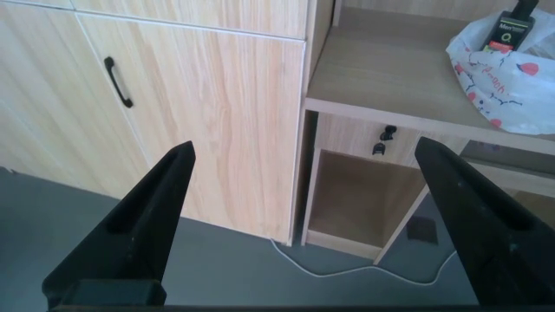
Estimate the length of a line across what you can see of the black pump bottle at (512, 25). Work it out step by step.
Physical size ≈ 6.2 cm
Edge pixels: (498, 17), (527, 34)
Apparent size = sqrt((527 - 498)^2 + (34 - 17)^2) = 34 px
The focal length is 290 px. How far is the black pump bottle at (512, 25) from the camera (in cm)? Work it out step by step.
Distance = focal length * physical size / apparent size = 290 * 6.2 / 34 = 52.9 cm
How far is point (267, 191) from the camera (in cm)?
81.3
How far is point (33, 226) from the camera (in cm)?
126.7
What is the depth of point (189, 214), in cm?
108.2
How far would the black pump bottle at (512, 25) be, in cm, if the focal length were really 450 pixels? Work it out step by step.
Distance = focal length * physical size / apparent size = 450 * 6.2 / 34 = 82.1 cm
